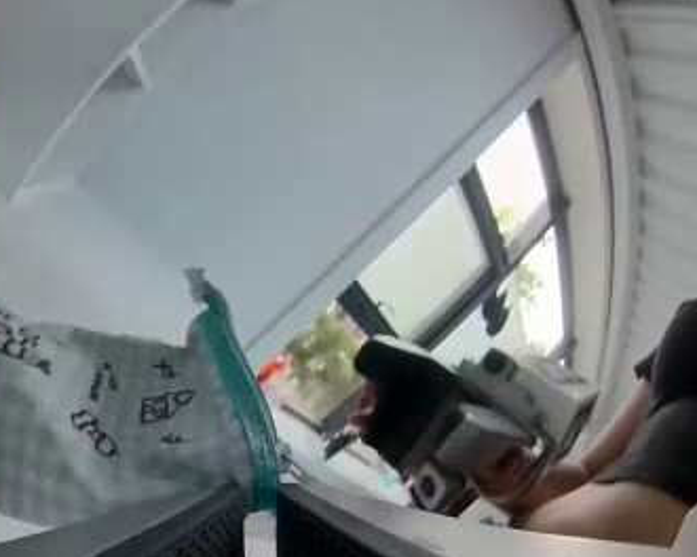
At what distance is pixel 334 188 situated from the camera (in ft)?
3.225

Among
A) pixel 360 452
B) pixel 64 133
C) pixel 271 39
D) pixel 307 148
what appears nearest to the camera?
pixel 64 133

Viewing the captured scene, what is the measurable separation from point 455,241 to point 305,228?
3.747ft

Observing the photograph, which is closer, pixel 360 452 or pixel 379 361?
pixel 379 361

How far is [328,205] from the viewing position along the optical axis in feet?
3.261

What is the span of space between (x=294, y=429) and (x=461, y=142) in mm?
1547

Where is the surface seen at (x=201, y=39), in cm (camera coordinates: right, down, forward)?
(-25.9, -50.2, 54.1)

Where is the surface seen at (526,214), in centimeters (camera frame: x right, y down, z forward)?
(118.4, -43.8, 213.2)

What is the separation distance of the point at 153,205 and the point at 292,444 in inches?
51.05

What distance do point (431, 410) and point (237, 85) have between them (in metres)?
0.804

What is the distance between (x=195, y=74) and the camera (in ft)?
2.088

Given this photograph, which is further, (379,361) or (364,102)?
(364,102)

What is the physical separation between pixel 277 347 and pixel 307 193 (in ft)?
1.801

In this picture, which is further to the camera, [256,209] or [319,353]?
[319,353]

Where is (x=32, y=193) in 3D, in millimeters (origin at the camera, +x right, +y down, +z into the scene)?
(-449, -152, 325)

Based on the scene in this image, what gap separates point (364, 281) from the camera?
1631 millimetres

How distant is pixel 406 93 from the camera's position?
0.981m

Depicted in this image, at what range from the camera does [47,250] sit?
0.277 m

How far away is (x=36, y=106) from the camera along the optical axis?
25.5cm

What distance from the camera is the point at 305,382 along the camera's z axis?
1767 millimetres

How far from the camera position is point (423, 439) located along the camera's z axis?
0.217 meters

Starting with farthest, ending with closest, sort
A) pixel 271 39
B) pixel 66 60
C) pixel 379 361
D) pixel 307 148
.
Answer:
pixel 307 148 > pixel 271 39 > pixel 66 60 > pixel 379 361

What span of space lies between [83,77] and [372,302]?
4.880ft
